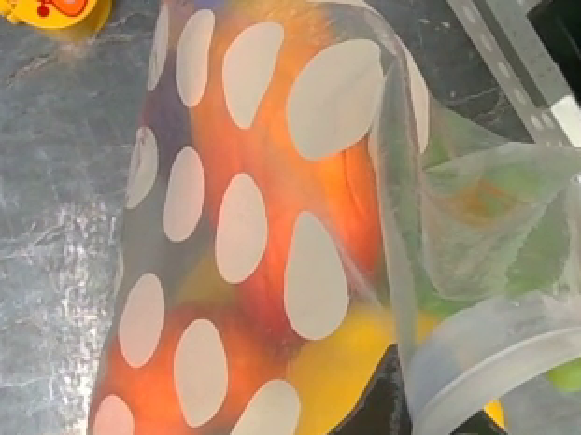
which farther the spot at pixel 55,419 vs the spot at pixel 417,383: the spot at pixel 55,419
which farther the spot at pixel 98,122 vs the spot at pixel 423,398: the spot at pixel 98,122
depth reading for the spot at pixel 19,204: 38cm
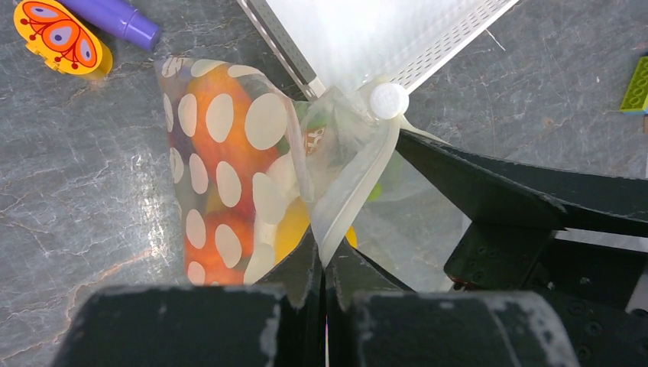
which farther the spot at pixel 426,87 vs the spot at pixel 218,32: the spot at pixel 426,87
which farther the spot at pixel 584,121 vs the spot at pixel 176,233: the spot at pixel 584,121
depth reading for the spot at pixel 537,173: 15cm
